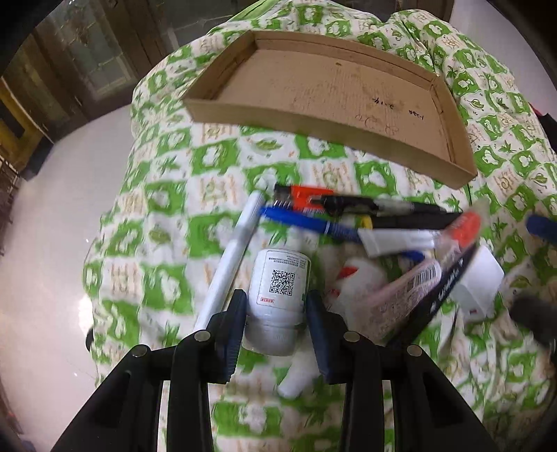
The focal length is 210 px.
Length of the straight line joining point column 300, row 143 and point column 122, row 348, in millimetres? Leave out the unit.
232

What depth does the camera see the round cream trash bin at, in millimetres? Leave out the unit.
Not in the image

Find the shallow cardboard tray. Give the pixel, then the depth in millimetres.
column 453, row 170, 142 millimetres

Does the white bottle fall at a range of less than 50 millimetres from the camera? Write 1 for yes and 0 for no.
0

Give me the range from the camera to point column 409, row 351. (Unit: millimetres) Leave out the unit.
63

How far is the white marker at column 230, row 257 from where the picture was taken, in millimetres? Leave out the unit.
143

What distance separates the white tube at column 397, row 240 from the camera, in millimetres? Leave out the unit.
142

